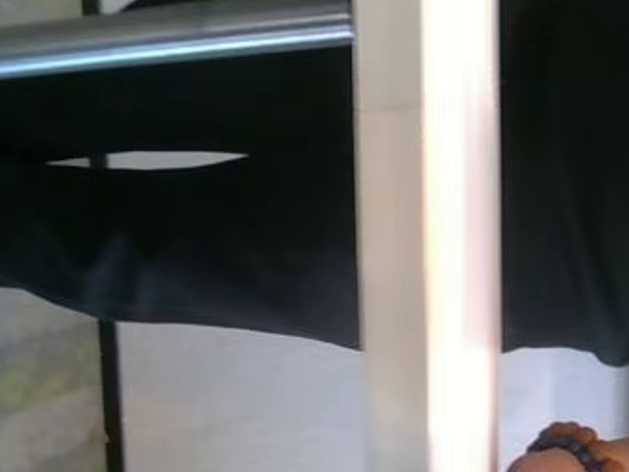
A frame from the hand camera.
From where this photo was taken, how far away is the point at column 217, row 219?
Answer: 67.9 cm
Give me the range from the camera to the point at column 143, row 194.
Answer: 72.8 cm
Determine whether the point at column 319, row 197 is positioned at a distance of less than 100 cm from the camera.
Answer: yes
Find the distance between the point at column 587, row 106 and the camera.
Answer: 55.7 cm
When you look at this picture and think about how far things are from the camera, which would you say is nearer, the point at column 288, row 55 or the point at column 11, row 90?
Answer: the point at column 288, row 55
Range to the point at column 123, row 241?
Answer: 71.0 cm
